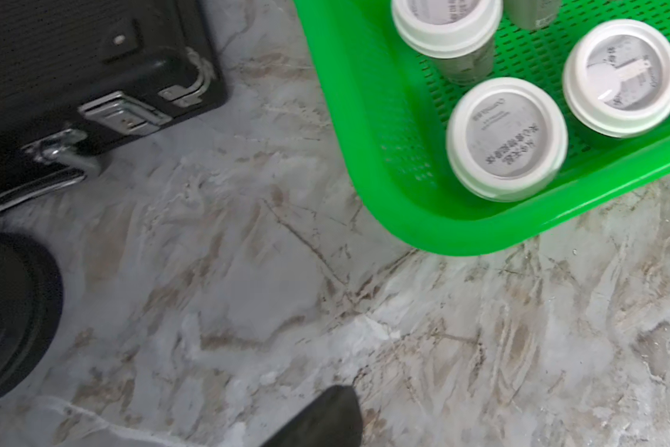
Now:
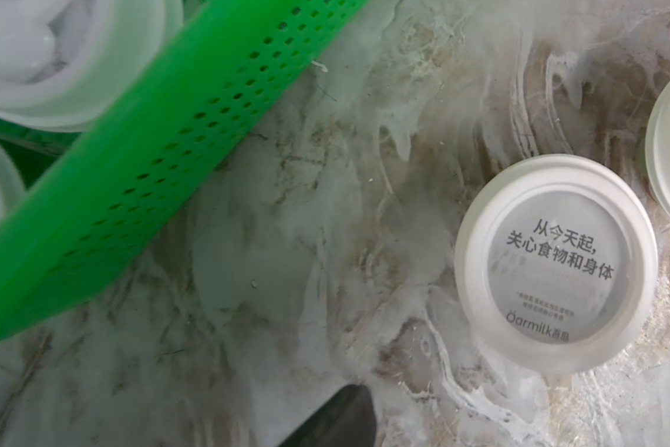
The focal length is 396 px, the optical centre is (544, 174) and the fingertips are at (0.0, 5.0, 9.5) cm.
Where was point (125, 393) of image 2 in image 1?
[472, 284]
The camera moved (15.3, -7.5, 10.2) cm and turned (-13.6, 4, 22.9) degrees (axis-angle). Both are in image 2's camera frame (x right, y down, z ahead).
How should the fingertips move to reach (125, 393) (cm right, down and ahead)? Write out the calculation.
Match in image 1: (472, 284)
Lens distortion: small
Corrected for the turn = (472, 284) rotated by (13.6, -4, -22.9) degrees = (476, 214)
Disparity in x = 476 - 125 = 351 px
Pixels from centre = 476 - 544 = -68 px
Depth = (focal length × move right - pixels from centre × move ahead) / disparity = (396 × 15.3 - (-68) × 10.2) / 351 = (6058.8 - (-693.6)) / 351 = 6752.4 / 351 = 19.2 cm
Right of the camera ≈ -20.4 cm
Down from the camera ≈ 10.0 cm
Offset = (right, down, depth) - fingertips = (-20.4, 10.0, 19.2) - (0.0, 5.0, 9.5) = (-20.4, 5.0, 9.7) cm
Between the fingers? no
